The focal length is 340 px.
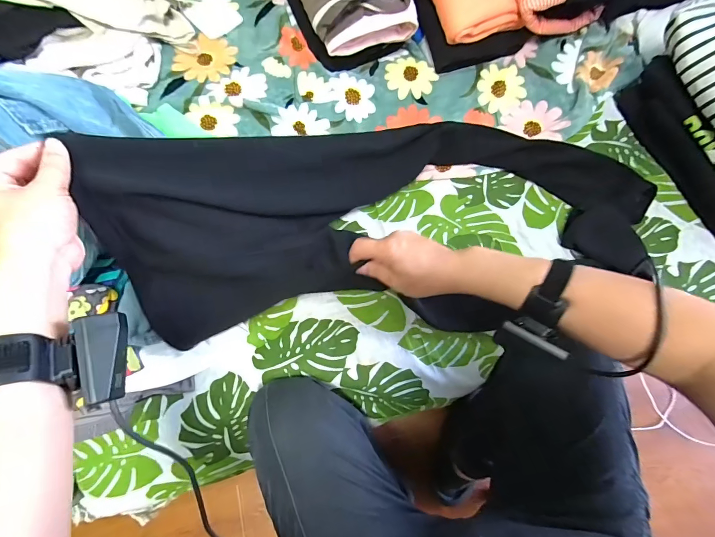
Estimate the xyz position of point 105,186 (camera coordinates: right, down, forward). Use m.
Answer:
(-0.263, -0.086, 0.358)

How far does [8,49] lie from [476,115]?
81.3 centimetres

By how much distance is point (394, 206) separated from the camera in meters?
0.610

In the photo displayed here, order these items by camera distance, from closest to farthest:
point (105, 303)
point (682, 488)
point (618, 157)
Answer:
point (105, 303) → point (618, 157) → point (682, 488)

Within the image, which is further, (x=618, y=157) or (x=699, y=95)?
(x=618, y=157)

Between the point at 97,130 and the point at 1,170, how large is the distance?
0.169 meters

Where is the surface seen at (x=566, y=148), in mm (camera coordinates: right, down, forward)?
(363, -209, 594)

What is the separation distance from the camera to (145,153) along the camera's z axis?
1.239 ft

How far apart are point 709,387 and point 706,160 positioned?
0.406 m

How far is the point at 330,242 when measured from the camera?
0.536 meters

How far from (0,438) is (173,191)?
27.2 cm

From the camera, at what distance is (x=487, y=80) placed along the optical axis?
0.650 metres

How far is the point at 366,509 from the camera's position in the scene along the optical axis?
407mm

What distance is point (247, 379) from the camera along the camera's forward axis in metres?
0.492

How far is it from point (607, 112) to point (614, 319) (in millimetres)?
490

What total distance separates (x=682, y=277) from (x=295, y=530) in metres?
0.650

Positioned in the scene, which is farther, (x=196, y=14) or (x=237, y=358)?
(x=196, y=14)

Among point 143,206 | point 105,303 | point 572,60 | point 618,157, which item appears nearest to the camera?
point 143,206

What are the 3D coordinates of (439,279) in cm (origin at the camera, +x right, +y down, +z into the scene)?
(9.3, 1.2, 39.1)

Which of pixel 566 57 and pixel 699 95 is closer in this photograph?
pixel 699 95

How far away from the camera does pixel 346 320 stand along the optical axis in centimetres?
53.9

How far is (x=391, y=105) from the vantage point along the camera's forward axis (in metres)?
0.663

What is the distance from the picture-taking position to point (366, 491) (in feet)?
1.361
